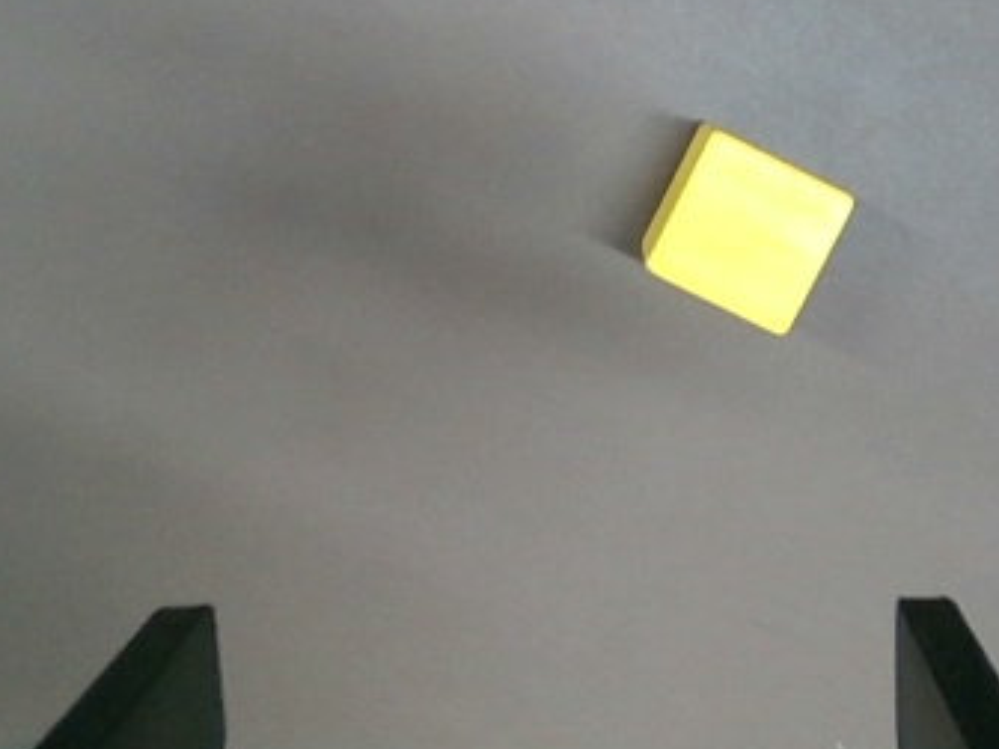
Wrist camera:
- To aim at the yellow block at [750, 233], where should the TCP go, across and up or down in metres? A rough figure will do. Leave out the unit. Positive means right and up.
= [0.05, 0.03]
- What forward advance puts the fingertips level with the yellow block at [750, 233] in metres? A rough figure will do. Leave out the unit.
= 0.19
